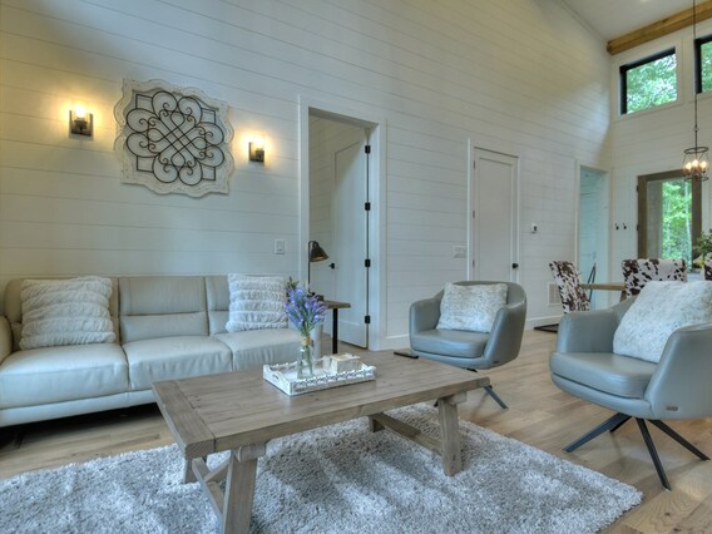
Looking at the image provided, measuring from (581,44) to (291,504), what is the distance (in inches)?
308

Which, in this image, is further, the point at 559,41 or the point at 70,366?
the point at 559,41

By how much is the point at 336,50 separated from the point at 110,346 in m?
3.38

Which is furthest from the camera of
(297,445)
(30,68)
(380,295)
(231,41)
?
(380,295)

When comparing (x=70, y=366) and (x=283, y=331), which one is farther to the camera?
(x=283, y=331)

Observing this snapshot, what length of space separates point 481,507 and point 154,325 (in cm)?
242

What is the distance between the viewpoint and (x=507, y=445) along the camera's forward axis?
85.1 inches

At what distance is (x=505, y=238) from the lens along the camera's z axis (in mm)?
5649

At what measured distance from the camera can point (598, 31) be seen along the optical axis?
6.90m

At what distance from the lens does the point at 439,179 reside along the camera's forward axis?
4.92 meters

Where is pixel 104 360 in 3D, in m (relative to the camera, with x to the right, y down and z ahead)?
(-1.43, 0.53, 2.36)

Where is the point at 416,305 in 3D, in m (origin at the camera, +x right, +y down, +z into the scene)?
(0.48, 0.30, 3.24)

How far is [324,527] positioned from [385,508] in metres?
0.26

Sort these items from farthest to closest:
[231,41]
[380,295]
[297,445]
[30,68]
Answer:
[380,295] → [231,41] → [30,68] → [297,445]

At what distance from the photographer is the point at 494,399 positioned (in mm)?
2874

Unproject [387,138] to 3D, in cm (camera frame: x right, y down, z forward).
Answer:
(35, -140, 450)

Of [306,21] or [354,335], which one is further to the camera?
[354,335]

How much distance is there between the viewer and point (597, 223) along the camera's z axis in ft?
24.1

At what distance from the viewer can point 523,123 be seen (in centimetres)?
582

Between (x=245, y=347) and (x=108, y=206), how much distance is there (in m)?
1.53

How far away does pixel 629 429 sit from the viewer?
2.46 m

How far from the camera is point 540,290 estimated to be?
6.06m

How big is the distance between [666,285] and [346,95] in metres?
3.24
